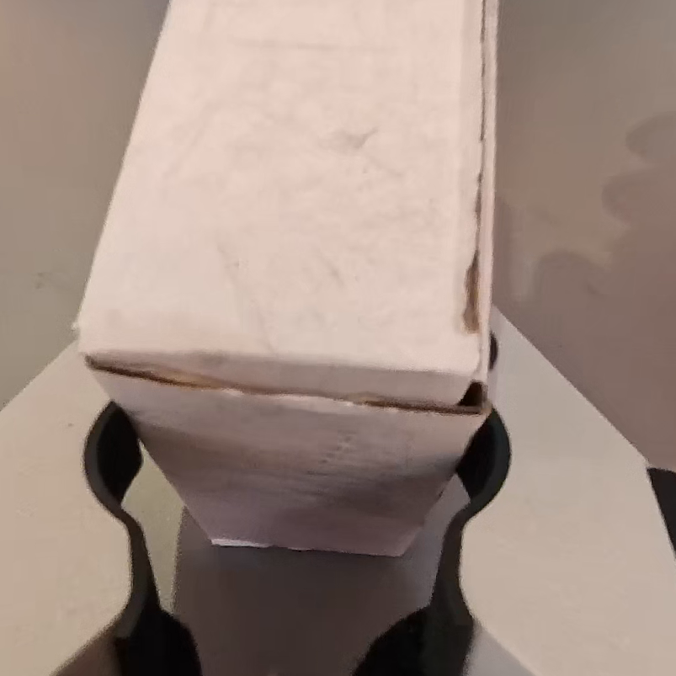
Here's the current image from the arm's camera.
For the white mailer box seen at 306,117 versus the surface at 87,185, closer to the camera is the white mailer box seen at 306,117.
The surface at 260,83 is at a depth of 10.1 cm.
Between the surface at 28,254 and the surface at 139,578, the one that comes first in depth is the surface at 139,578.
Measured point to point, the surface at 119,469 and the white mailer box seen at 306,117 are 5.8 cm apart.
In this image, the depth of the surface at 119,469 is roughly 10.0 cm.
